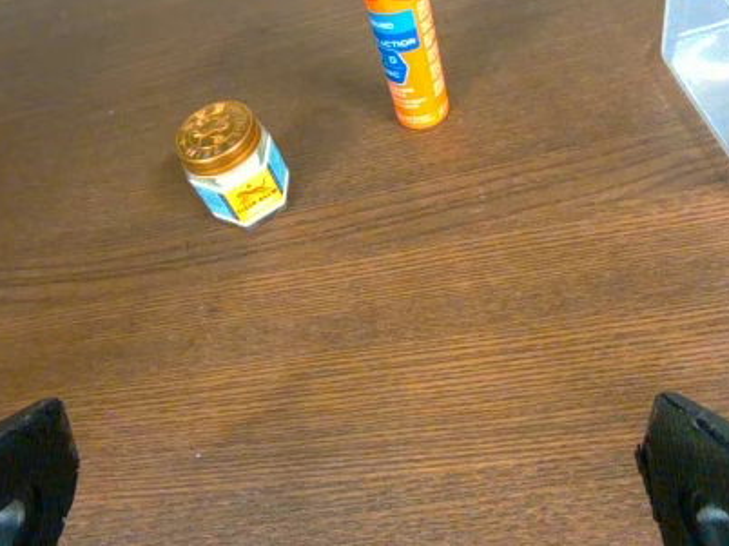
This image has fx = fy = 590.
(1) Determine whether the small gold-lidded jar is narrower than 70 millimetres.
A: No B: Yes
Solution: B
(2) Longest side of the small gold-lidded jar — how long?
A: 94 millimetres B: 59 millimetres
Solution: B
(3) How far back from the lens is the small gold-lidded jar?
A: 476 millimetres B: 261 millimetres
Solution: B
